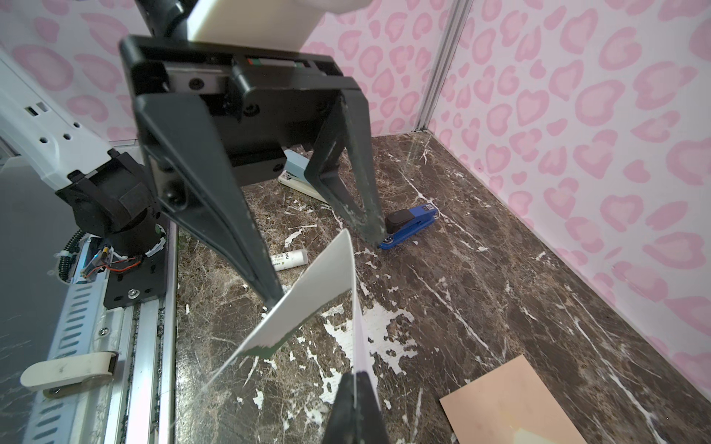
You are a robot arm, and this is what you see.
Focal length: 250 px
the blue stapler seen at (x=409, y=225) range from camera (mm) ... 482
the spot at (x=226, y=327) range from camera (mm) ... 348
the spot at (x=374, y=256) z distance from camera (mm) ... 462
the spot at (x=477, y=303) camera depth (mm) ... 429
the spot at (x=480, y=243) or the spot at (x=92, y=291) farther away ... spot at (x=480, y=243)
